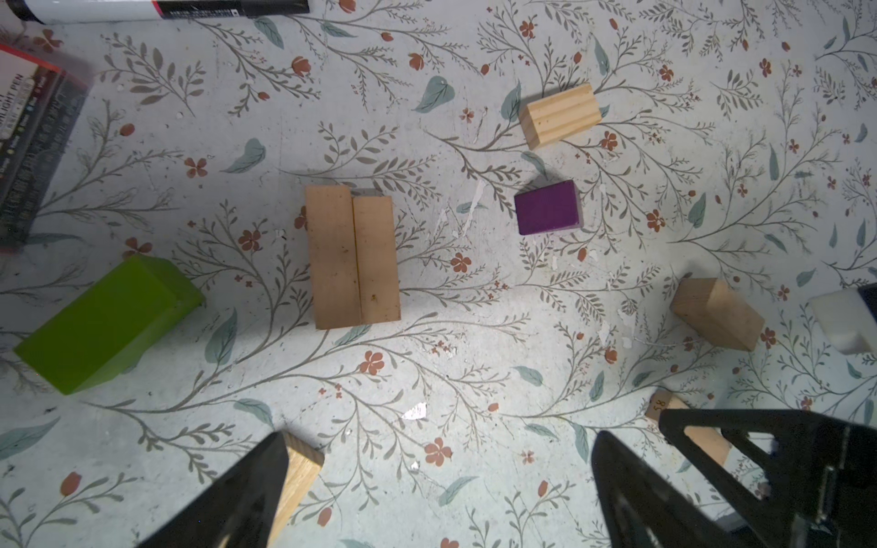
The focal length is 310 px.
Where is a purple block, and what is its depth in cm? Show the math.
Position in the image: (546, 208)
Opposite edges: (516, 212), (578, 203)
Apparent size = sqrt((578 - 516)^2 + (212 - 203)^2) = 63 px
Real size ≈ 4.3 cm
Depth = focal length * real size / apparent size = 310 * 4.3 / 63 = 21.2 cm
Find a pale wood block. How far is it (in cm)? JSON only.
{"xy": [708, 303], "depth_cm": 24.0}
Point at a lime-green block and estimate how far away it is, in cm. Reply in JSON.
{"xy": [98, 335], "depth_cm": 14.7}
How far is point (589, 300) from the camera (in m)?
0.25
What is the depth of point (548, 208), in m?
0.22
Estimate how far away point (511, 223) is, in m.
0.23
